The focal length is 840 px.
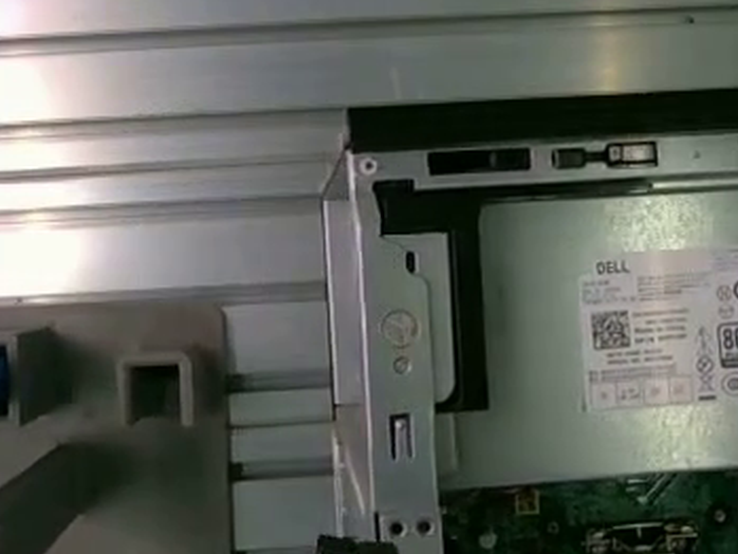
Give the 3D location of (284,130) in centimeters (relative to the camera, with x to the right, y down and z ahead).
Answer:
(-3.9, -6.8, 38.0)

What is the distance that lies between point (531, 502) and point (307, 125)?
19.2 cm

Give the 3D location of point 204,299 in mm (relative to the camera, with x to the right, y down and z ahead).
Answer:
(-75, 10, 377)

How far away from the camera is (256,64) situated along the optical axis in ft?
1.244

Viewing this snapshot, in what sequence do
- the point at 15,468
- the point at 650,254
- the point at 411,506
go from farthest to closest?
1. the point at 15,468
2. the point at 650,254
3. the point at 411,506

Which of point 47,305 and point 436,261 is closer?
point 436,261

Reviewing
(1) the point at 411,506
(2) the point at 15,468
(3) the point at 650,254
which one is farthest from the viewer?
(2) the point at 15,468

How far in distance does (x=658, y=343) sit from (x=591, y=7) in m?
0.219

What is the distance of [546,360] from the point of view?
0.228m

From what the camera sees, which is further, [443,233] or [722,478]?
[722,478]

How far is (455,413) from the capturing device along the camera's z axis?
22.6 centimetres

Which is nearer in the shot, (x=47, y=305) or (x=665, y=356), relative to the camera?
(x=665, y=356)

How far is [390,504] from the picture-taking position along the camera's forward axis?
0.689 ft

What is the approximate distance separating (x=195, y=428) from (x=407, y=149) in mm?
206

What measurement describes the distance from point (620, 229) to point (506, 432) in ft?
0.205

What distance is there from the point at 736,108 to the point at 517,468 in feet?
0.362

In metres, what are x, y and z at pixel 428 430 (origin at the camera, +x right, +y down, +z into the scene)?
(0.014, 0.038, 0.211)

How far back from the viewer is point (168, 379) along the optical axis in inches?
14.03

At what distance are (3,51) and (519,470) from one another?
295 millimetres

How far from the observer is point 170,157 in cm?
37.5

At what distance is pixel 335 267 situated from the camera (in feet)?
1.224

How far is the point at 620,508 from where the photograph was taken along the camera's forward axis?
1.231 ft

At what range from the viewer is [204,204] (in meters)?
0.378
